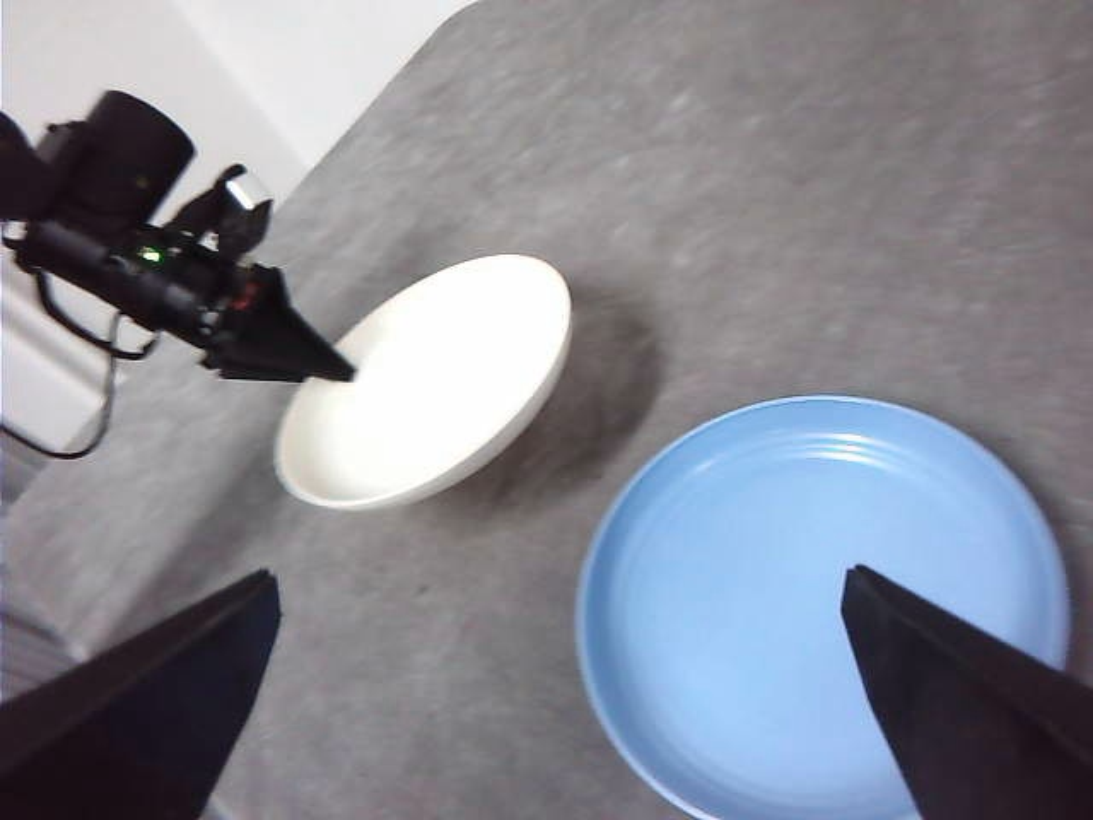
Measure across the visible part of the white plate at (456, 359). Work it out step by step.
True span ~ 19.5 cm
Opposite edges: (287, 489), (566, 289)
Span in the image = sqrt((566 - 287)**2 + (489 - 289)**2) = 343 px
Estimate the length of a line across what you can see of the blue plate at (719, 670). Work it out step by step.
True span ~ 19.7 cm
Opposite edges: (644, 778), (974, 441)
Span in the image = sqrt((974 - 644)**2 + (778 - 441)**2) = 472 px
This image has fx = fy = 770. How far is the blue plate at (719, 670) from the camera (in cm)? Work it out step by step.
Depth = focal length * true span / span in the image = 770 * 19.7 / 472 = 32.1 cm
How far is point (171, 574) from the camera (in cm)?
55.1
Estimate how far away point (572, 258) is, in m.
0.562
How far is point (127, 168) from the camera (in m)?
0.409
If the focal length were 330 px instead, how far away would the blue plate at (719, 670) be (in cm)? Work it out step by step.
Depth = focal length * true span / span in the image = 330 * 19.7 / 472 = 13.8 cm
